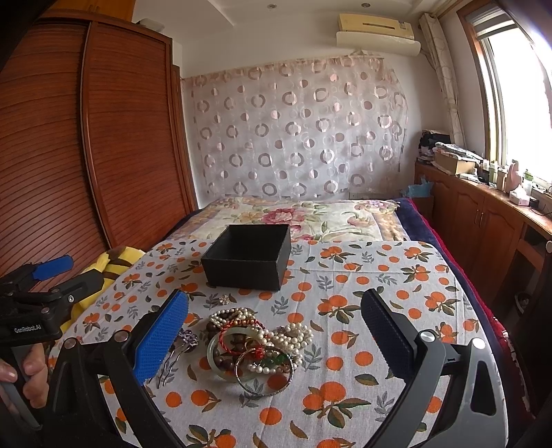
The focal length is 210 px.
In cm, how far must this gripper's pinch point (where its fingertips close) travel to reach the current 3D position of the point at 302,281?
22.0

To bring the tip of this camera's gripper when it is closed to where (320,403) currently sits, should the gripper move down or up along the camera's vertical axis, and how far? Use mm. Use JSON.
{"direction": "down", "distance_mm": 134}

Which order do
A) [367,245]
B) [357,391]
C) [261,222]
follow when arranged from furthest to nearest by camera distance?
[261,222] > [367,245] > [357,391]

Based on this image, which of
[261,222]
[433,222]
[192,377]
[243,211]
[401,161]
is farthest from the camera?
[401,161]

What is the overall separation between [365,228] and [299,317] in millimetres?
905

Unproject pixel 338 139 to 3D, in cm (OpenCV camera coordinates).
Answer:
(63.3, -92.5, 191.0)

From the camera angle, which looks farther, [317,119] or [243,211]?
[317,119]

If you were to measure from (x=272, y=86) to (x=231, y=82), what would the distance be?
1.458 feet

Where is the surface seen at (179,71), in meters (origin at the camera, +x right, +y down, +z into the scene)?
(-1.127, -1.905, 1.782)

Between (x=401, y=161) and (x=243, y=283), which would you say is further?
(x=401, y=161)

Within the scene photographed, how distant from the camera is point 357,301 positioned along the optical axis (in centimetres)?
28.1

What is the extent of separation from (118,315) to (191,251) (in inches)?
9.21

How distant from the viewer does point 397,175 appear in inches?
74.44

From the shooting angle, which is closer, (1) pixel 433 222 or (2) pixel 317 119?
(1) pixel 433 222

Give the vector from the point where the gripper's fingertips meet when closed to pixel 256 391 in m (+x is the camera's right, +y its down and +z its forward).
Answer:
(-0.021, 0.131, 0.049)

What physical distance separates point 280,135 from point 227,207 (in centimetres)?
103.9

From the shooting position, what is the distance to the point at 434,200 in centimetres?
149.9

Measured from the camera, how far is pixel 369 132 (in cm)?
179.3

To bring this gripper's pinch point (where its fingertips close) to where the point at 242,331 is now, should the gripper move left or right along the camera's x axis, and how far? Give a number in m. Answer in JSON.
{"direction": "left", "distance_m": 0.041}

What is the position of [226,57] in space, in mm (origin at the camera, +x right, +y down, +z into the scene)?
(-530, -1918, 1686)

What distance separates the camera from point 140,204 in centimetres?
99.4

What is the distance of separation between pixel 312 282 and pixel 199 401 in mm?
241

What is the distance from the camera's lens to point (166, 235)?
119.3 cm

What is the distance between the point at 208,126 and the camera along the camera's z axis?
206.1cm

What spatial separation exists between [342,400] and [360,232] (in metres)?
0.957

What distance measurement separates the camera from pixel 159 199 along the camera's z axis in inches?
45.03

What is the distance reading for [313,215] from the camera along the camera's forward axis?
1.266m
